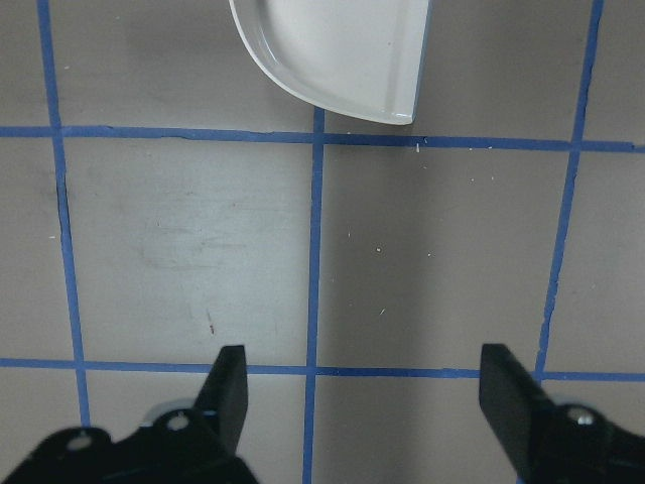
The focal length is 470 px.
* **sensor-to-spot at pixel x=570, y=442 distance:** 9.6 centimeters
* **camera range to the spot at pixel x=412, y=306:** 47.5 centimeters
* **depth at the spot at pixel x=167, y=296:** 46.8 centimeters
* **the spot at pixel x=31, y=118 observed depth:** 42.5 centimeters
* **the spot at pixel x=20, y=273 to the spot at pixel x=412, y=306 straight line:** 38.8 centimeters
* **measured depth of the spot at pixel x=243, y=133:** 43.0 centimeters
* **Distance (the spot at pixel x=148, y=128, the spot at pixel x=167, y=296):** 16.3 centimeters
